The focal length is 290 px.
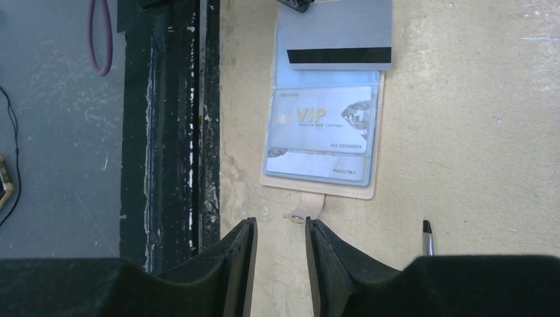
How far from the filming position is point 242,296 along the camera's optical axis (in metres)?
0.10

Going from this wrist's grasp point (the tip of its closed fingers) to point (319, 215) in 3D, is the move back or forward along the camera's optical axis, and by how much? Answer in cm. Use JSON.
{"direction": "forward", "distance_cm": 10.0}

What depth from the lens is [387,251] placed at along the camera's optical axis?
0.22 meters

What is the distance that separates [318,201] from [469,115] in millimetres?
130

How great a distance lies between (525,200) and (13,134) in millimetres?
682

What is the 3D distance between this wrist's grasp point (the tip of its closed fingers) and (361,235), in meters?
0.11

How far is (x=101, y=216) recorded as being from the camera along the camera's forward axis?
1.202ft

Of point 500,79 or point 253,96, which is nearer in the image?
point 500,79

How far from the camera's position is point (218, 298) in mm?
69

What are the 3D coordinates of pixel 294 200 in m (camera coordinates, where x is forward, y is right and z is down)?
(0.259, 0.009, 0.034)

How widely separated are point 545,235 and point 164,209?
33.5cm

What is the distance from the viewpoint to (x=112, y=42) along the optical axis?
0.37 metres

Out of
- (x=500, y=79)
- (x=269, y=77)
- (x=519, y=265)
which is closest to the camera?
(x=519, y=265)

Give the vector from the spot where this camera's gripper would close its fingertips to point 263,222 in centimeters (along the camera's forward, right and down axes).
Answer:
(12.4, -1.8, 3.0)

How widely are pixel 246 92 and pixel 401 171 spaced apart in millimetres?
164

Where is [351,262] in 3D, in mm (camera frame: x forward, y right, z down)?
(80, 19, 28)

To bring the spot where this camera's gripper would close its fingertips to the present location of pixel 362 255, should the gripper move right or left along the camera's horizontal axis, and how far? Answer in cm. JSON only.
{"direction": "right", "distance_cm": 2.6}

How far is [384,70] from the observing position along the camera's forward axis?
229 millimetres

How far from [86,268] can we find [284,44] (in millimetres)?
264

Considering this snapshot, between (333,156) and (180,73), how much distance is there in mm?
206

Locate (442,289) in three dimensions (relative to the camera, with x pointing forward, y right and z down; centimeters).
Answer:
(3.2, 1.8, 1.4)

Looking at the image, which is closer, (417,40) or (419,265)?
(419,265)

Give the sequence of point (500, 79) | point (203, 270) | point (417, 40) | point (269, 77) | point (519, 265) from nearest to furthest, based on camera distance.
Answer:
point (519, 265), point (203, 270), point (500, 79), point (417, 40), point (269, 77)

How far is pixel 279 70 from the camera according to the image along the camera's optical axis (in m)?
0.27

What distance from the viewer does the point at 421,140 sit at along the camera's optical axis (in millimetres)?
215

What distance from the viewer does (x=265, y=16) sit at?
281 millimetres

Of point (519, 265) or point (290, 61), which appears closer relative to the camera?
point (519, 265)
